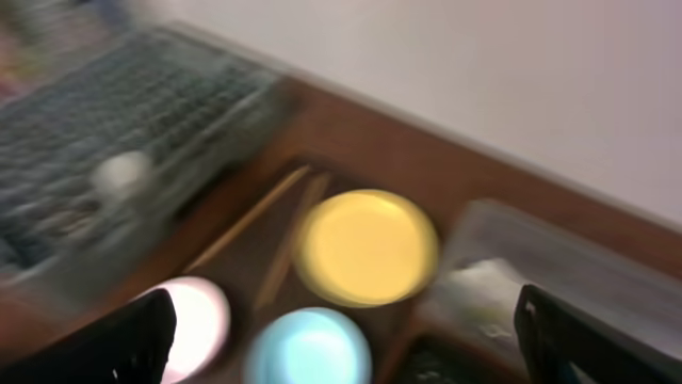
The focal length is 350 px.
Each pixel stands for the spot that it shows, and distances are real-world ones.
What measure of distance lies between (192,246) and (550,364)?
1.687ft

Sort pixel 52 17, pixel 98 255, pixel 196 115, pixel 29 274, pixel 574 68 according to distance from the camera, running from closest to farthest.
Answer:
1. pixel 29 274
2. pixel 98 255
3. pixel 574 68
4. pixel 196 115
5. pixel 52 17

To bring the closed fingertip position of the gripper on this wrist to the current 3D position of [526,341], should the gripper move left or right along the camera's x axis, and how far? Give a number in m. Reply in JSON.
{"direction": "right", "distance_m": 0.047}

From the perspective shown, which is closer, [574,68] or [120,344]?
[120,344]

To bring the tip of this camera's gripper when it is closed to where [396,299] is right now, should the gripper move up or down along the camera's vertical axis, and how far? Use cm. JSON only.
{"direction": "down", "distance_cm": 10.8}

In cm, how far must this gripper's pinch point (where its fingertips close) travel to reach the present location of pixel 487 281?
39.5

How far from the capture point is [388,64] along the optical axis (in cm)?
64.4

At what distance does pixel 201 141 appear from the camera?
520 mm

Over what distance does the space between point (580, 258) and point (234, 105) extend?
2.014 feet

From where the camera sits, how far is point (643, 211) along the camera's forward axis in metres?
0.55

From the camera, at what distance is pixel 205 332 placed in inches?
16.34

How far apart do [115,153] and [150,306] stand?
0.63 m

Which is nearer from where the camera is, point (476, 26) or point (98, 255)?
point (98, 255)

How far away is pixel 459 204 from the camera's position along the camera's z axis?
56.8 cm

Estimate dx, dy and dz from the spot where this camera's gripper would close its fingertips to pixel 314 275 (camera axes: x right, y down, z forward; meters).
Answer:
(-0.032, 0.084, 0.388)

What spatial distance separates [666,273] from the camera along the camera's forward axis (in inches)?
19.40

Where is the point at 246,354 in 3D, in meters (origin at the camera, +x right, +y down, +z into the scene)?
(-0.111, 0.199, 0.418)

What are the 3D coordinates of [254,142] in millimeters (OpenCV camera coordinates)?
(-153, -88, 632)

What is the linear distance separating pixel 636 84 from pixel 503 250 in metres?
0.28

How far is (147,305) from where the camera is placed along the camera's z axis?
0.09m

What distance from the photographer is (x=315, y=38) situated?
70.3 centimetres

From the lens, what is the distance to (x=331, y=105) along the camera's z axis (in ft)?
2.40

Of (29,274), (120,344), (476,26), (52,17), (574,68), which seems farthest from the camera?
(52,17)

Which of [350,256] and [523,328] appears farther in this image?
[350,256]

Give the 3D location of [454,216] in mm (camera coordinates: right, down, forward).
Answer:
(187, 41, 554)

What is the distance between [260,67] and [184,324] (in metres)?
0.48

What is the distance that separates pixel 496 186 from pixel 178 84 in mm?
649
